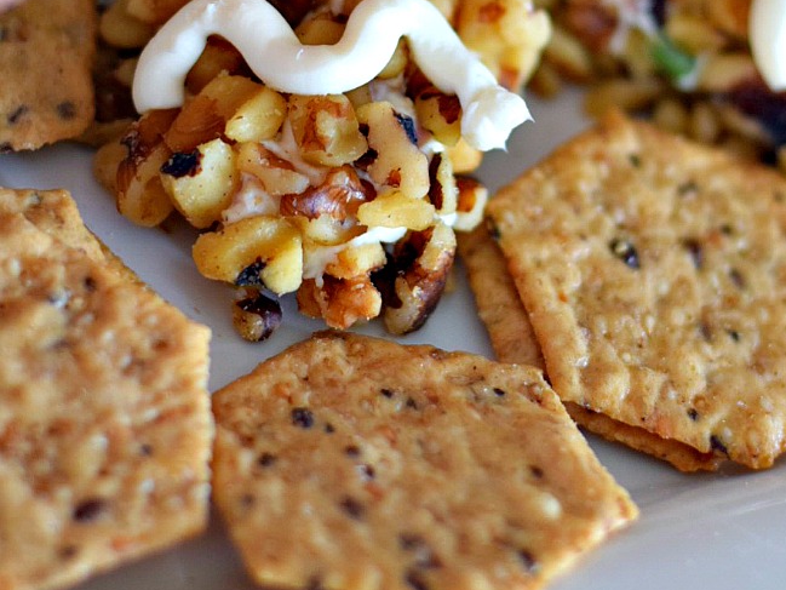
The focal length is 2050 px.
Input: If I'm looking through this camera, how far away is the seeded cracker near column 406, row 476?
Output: ~224 millimetres
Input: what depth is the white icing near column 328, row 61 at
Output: ~234 millimetres
